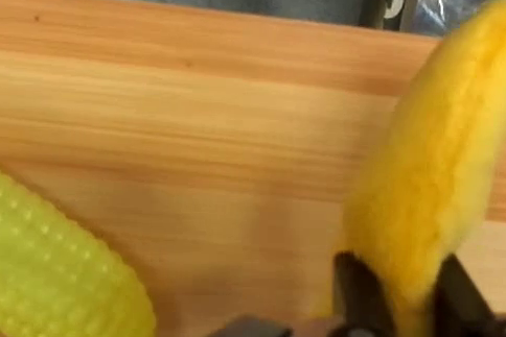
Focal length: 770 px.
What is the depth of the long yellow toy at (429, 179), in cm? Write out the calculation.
Actual span: about 2.9 cm
Edge pixels: (365, 160), (489, 198)
Apparent span = sqrt((489 - 365)^2 + (198 - 160)^2) = 130 px
Distance = focal length * actual span / apparent span = 770 * 2.9 / 130 = 17.2 cm
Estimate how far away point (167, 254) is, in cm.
20.4
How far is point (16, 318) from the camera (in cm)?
17.8
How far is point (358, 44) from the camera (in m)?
0.20
